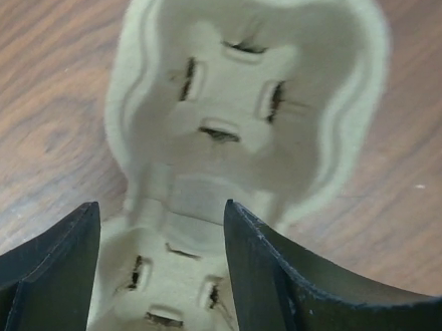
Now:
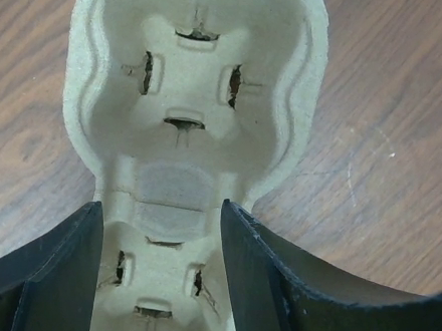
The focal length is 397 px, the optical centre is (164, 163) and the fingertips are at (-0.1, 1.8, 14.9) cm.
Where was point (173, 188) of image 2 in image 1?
[206, 201]
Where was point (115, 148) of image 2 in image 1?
[150, 154]
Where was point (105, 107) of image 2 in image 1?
[147, 112]
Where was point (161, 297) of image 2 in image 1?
[174, 306]
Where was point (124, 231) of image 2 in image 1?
[144, 236]
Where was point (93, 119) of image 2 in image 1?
[134, 123]
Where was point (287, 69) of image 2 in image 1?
[339, 95]
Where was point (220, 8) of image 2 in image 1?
[275, 23]
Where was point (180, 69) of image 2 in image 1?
[221, 79]
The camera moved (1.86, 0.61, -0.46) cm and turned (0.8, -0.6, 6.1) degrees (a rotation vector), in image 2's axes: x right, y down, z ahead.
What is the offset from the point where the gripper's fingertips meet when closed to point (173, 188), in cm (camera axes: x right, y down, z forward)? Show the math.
In image 1: (206, 201)
Lens distortion: small
Corrected for the turn = (206, 201) rotated by (-0.8, 0.6, -6.1) degrees = (214, 202)
Disparity in x = 214 − 173 = 41 px
Pixels from centre = 214 − 164 = 50 px
Depth = (focal length × move right − pixels from centre × move ahead) ÷ disparity = (397 × 1.86 − 50 × (-0.46)) ÷ 41 = (738.42 − (-23)) ÷ 41 = 761.42 ÷ 41 = 18.6 cm
Right of the camera = (x − centre x) × depth ÷ focal length = (173 − 164) × 18.6 ÷ 397 = 0.4 cm
Down from the camera = (y − centre y) × depth ÷ focal length = (188 − 163) × 18.6 ÷ 397 = 1.2 cm
Offset = (right, down, depth) − fingertips = (0.4, 1.2, 18.6) − (-0.1, 1.8, 14.9) = (0.5, -0.6, 3.7) cm
Between the fingers? no
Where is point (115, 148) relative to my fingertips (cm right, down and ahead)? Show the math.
In image 1: (150, 154)
Lens distortion: small
Corrected for the turn = (150, 154) rotated by (-0.8, 0.6, -6.1) degrees = (154, 161)
Disparity in x = 154 − 115 = 39 px
Pixels from centre = 154 − 164 = -10 px
Depth = (focal length × move right − pixels from centre × move ahead) ÷ disparity = (397 × 1.86 − (-10) × (-0.46)) ÷ 39 = (738.42 − 4.6) ÷ 39 = 733.82 ÷ 39 = 18.8 cm
Right of the camera = (x − centre x) × depth ÷ focal length = (115 − 164) × 18.8 ÷ 397 = -2.3 cm
Down from the camera = (y − centre y) × depth ÷ focal length = (148 − 163) × 18.8 ÷ 397 = -0.7 cm
Offset = (right, down, depth) − fingertips = (-2.3, -0.7, 18.8) − (-0.1, 1.8, 14.9) = (-2.2, -2.5, 3.9) cm
Between the fingers? no
